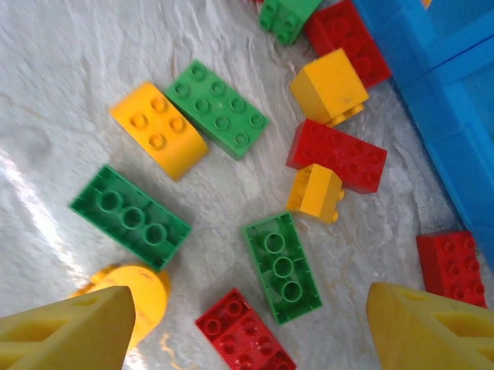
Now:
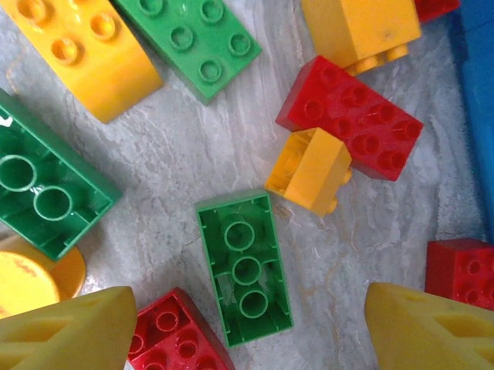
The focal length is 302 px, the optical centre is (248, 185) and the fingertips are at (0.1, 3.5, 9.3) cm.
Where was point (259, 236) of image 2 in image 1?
[287, 244]
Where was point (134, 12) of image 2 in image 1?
[192, 113]
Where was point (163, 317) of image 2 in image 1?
[231, 305]
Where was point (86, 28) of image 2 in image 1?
[166, 127]
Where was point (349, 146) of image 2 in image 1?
[338, 173]
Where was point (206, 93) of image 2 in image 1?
[239, 153]
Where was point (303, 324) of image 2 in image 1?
[331, 311]
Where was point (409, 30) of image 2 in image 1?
[360, 95]
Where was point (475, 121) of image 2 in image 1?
[425, 143]
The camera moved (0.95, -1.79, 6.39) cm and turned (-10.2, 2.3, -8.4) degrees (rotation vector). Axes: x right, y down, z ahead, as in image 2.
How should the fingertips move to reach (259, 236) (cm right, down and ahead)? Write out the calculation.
Match in image 1: (287, 244)
Lens distortion: small
With the camera's turn undone = (287, 244) rotated by (10.2, -2.3, 8.4) degrees = (269, 194)
Parallax in y = 194 - 236 = -42 px
Pixels from centre = 194 - 185 = 9 px
Depth = (focal length * move down - pixels from centre * move ahead) / parallax = (302 * (-1.79) - 9 * 6.39) / (-42) = (-540.58 - 57.51) / (-42) = -598.09 / (-42) = 14.2 cm
Right of the camera = (x - centre x) * depth / focal length = (259 - 248) * 14.2 / 302 = 0.5 cm
Down from the camera = (y - centre y) * depth / focal length = (236 - 185) * 14.2 / 302 = 2.4 cm
Offset = (right, down, depth) - fingertips = (0.5, 2.4, 14.2) - (0.1, 3.5, 9.3) = (0.4, -1.1, 4.9) cm
Between the fingers? no
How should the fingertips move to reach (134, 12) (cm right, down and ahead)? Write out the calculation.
Match in image 1: (192, 113)
Lens distortion: small
With the camera's turn undone = (192, 113) rotated by (10.2, -2.3, 8.4) degrees = (191, 43)
Parallax in x = 191 - 134 = 57 px
Pixels from centre = 191 - 248 = -57 px
Depth = (focal length * move right - pixels from centre * move ahead) / parallax = (302 * 0.95 - (-57) * 6.39) / 57 = (286.9 - (-364.23)) / 57 = 651.13 / 57 = 11.4 cm
Right of the camera = (x - centre x) * depth / focal length = (134 - 248) * 11.4 / 302 = -4.3 cm
Down from the camera = (y - centre y) * depth / focal length = (12 - 185) * 11.4 / 302 = -6.5 cm
Offset = (right, down, depth) - fingertips = (-4.3, -6.5, 11.4) - (0.1, 3.5, 9.3) = (-4.4, -10.0, 2.1) cm
Between the fingers? no
